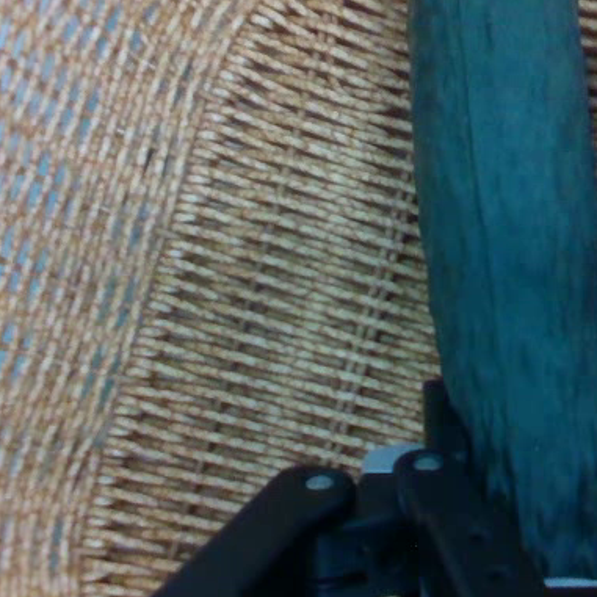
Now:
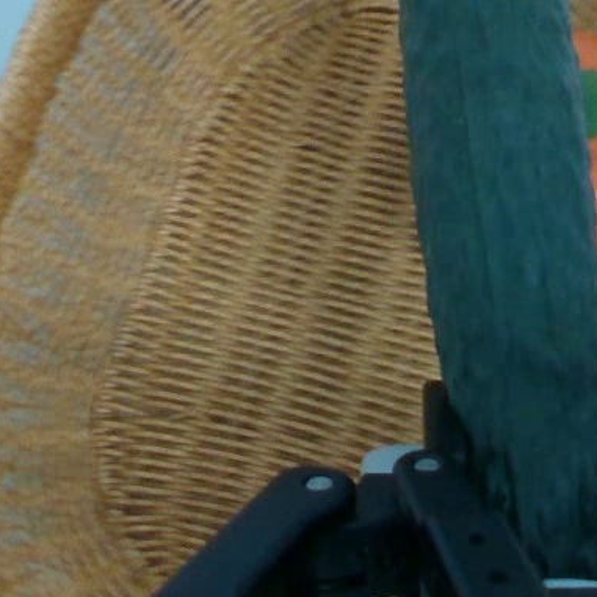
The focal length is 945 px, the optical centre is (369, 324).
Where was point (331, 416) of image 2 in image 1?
hidden
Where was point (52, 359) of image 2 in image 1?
[6, 466]
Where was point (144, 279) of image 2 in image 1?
[147, 328]
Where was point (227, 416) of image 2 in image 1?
hidden
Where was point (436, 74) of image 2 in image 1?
moved
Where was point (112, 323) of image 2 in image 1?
[98, 401]
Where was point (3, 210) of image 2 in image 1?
out of view
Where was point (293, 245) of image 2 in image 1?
[381, 267]
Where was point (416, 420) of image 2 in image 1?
out of view
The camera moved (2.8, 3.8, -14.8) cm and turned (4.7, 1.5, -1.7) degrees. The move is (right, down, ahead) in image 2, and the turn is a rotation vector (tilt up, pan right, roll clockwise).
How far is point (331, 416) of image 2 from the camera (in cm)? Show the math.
Same point in image 1: hidden, so can't triangulate
Depth by eye ≈ 37.0 cm
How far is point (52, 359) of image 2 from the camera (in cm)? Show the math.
Same point in image 1: (6, 466)
Lens distortion: small
Without the rotation = (6, 466) rotated by (-4.7, -1.5, 1.7) degrees = (-34, 537)
Parallax in y = 537 - 359 = 178 px
Pixels from centre = 537 - 324 = 213 px
Depth = (focal length · move down - pixels from centre · move ahead) / parallax = (945 · 3.8 - 213 · (-14.8)) / 178 = (3591 - (-3152.4)) / 178 = 6743.4 / 178 = 37.9 cm
